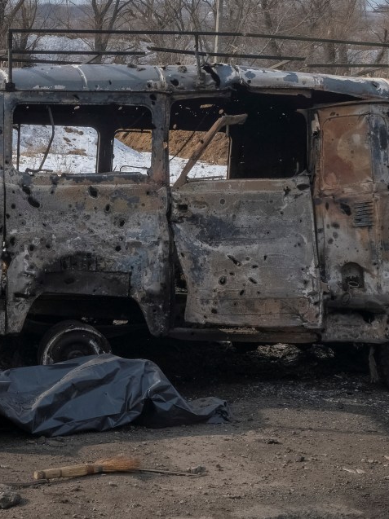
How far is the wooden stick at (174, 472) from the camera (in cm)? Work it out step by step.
Edges: (137, 470), (201, 475)
True size: about 35.4 cm
Apparent size = sqrt((201 - 137)^2 + (475 - 470)^2) = 64 px
Focal length: about 880 px
Depth = focal length * true size / apparent size = 880 * 35.4 / 64 = 486.8 cm
